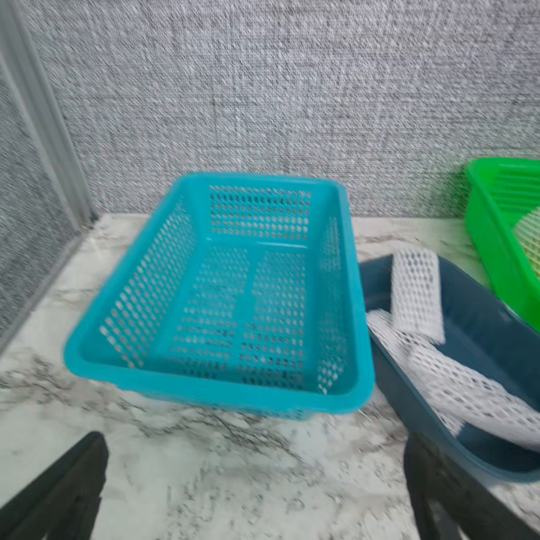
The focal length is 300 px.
(1) You're trying to reach the turquoise basket at (204,393). Move left or right?
Solution: left
(2) You're trying to reach the dark blue tub at (530,363). Move left or right?
Solution: right
(3) What forward advance puts the fingertips level with the turquoise basket at (204,393) in cm? Leave out the unit.
Solution: 10.2
